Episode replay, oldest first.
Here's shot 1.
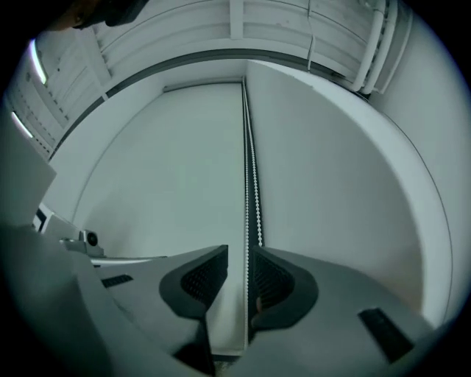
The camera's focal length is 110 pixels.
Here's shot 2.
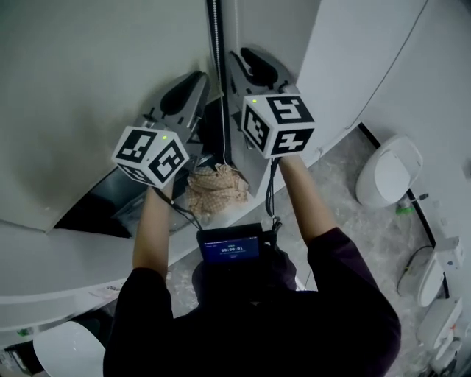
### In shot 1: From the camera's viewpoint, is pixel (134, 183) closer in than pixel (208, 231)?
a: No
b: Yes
a

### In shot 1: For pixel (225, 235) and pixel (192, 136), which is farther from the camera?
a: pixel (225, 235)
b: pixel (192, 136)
b

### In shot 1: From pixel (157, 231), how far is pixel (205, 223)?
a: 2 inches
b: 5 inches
b

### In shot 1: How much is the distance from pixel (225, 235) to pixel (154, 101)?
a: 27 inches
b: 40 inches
b

